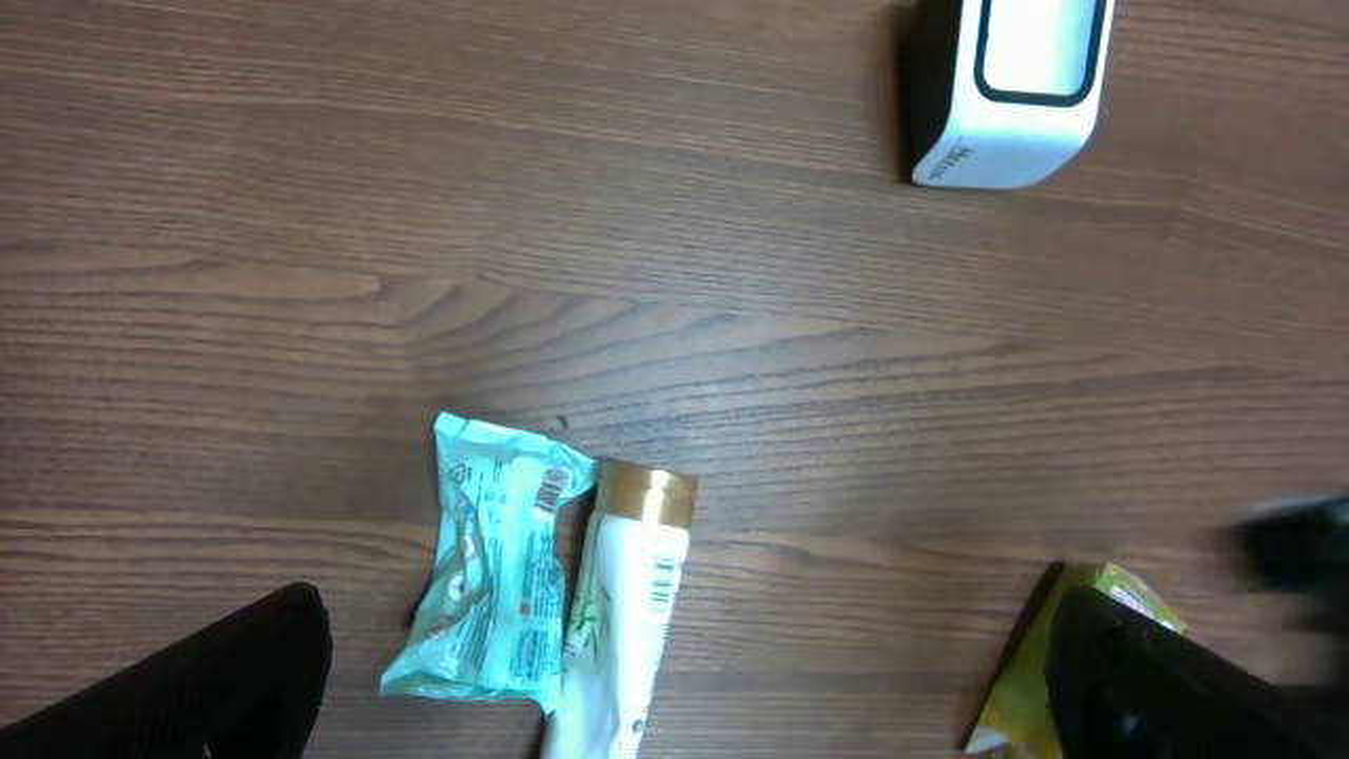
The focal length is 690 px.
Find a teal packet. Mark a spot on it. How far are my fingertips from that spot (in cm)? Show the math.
Where the fingertips would meet: pixel (671, 623), depth ≈ 9.5 cm
Teal packet: pixel (479, 654), depth ≈ 30.4 cm
Ahead = object depth - fingertip depth = 30.4 - 9.5 = 20.9 cm
Right of the fingertips ≈ -8.8 cm
Down from the fingertips ≈ 8.8 cm
Total distance = √(ahead² + right² + down²) = √(20.9² + (-8.8)² + 8.8²) = 24.3 cm
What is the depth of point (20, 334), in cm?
31.0
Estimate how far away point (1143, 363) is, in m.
0.429
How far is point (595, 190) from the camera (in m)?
0.371
